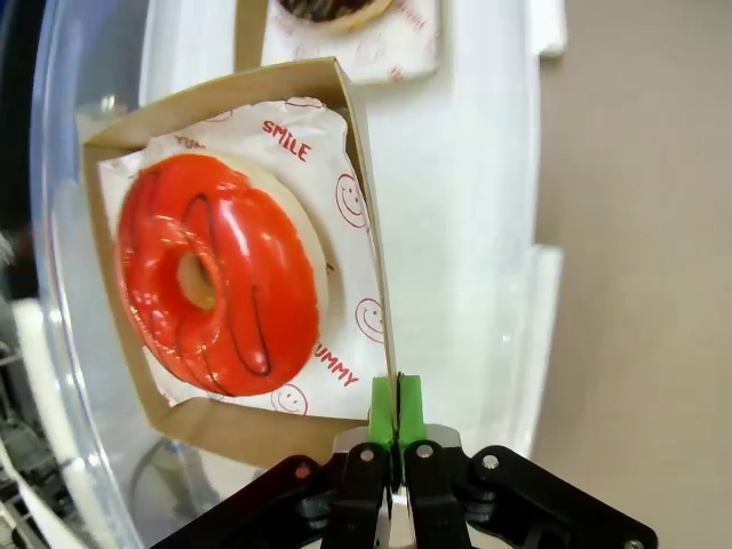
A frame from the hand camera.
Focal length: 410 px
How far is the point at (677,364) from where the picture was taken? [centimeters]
~19.5 cm.
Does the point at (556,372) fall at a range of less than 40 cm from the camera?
Yes.
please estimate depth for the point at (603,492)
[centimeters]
~22.8 cm.
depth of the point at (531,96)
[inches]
~7.5 in.
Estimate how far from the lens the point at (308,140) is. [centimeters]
~12.3 cm.
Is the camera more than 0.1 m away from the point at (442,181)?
Yes.
